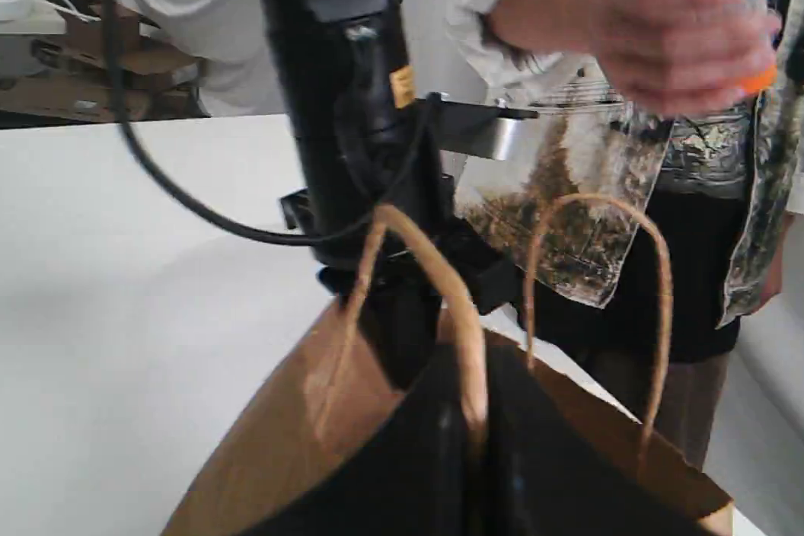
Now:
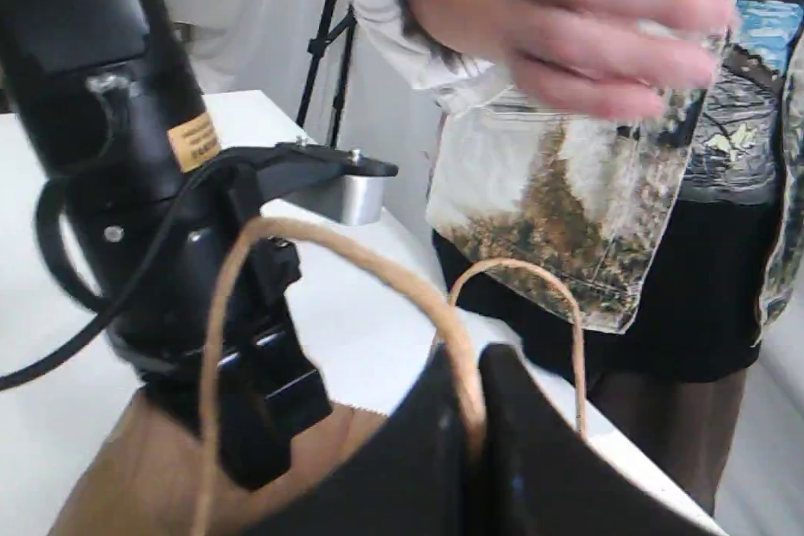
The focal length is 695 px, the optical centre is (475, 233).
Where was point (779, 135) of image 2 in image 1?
[750, 142]
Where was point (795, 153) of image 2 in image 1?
[763, 158]
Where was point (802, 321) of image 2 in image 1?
[760, 320]
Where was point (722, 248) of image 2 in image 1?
[697, 240]
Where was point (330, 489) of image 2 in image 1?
on the gripper
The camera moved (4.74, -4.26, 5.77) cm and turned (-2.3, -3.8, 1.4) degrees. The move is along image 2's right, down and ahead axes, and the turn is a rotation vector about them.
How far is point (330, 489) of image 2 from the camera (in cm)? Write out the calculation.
Match in image 1: it moves with the camera, so can't triangulate
Depth by eye: about 7.1 cm
